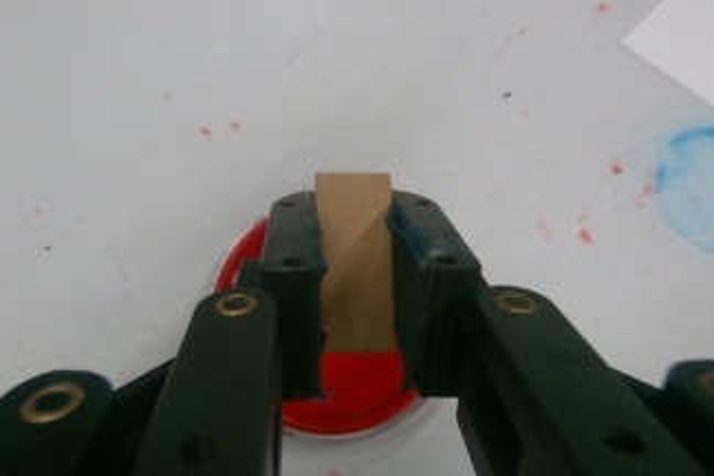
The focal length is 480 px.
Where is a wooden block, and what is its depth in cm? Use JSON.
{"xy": [353, 192], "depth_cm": 10.7}
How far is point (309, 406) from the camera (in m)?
0.146
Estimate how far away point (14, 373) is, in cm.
16.5
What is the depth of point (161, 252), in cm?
17.5
